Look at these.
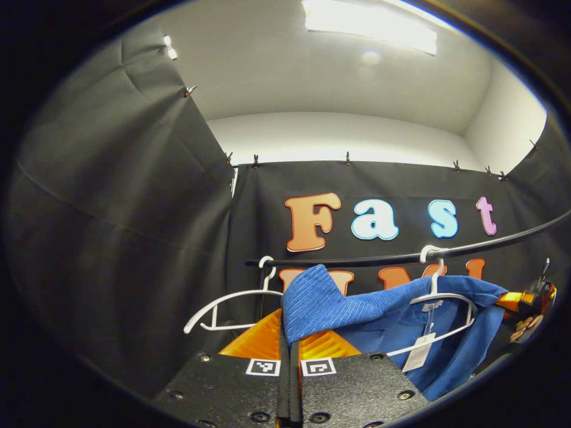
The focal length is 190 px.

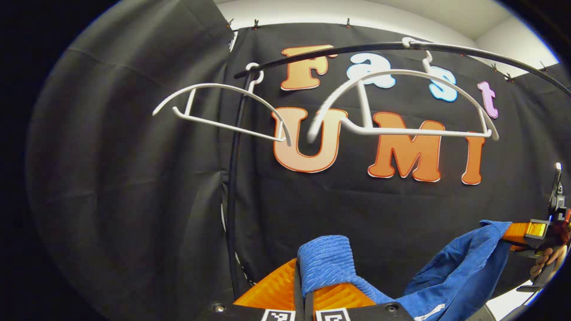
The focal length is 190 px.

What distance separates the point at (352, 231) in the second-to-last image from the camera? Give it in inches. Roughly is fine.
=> ~32 inches
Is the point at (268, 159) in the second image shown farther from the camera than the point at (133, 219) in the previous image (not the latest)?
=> Yes
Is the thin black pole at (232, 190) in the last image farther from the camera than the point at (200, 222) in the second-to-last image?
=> No
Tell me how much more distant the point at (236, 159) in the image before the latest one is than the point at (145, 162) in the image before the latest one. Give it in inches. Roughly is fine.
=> ~30 inches
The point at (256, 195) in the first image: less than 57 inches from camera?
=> Yes
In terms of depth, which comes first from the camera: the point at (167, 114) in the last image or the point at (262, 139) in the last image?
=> The point at (167, 114) in the last image
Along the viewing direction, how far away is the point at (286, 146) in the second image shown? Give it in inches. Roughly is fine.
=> ~32 inches
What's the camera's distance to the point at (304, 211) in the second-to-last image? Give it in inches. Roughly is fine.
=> ~36 inches
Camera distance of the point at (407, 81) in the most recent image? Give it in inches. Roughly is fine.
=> ~26 inches
